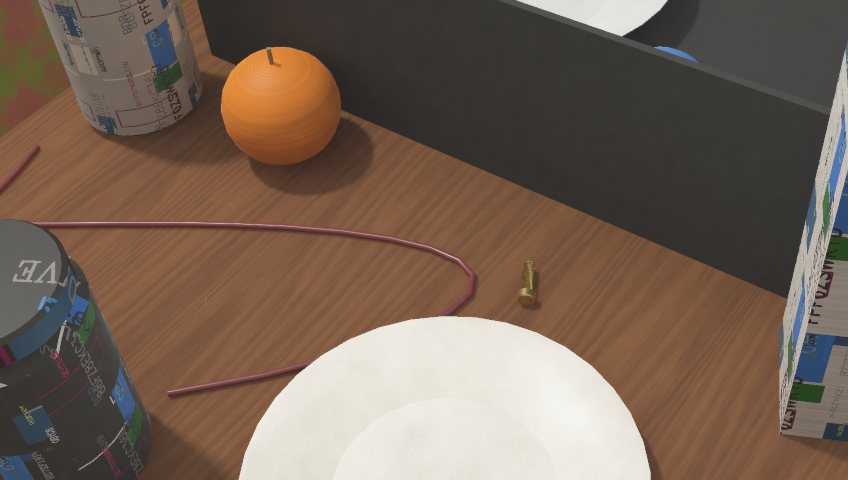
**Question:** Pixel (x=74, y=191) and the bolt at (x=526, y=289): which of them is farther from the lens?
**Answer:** pixel (x=74, y=191)

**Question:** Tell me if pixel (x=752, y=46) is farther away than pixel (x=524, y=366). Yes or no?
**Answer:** yes

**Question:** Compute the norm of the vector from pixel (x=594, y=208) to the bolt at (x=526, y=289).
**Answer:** about 6.7 centimeters

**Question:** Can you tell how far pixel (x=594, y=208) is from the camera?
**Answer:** about 61.7 centimeters

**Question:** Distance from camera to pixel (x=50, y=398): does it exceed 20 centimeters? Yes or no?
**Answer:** yes

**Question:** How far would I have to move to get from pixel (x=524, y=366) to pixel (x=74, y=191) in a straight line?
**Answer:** about 28.7 centimeters

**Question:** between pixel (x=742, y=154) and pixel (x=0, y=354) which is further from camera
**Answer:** pixel (x=742, y=154)

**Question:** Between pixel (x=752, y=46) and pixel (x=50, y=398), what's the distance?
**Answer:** about 45.4 centimeters

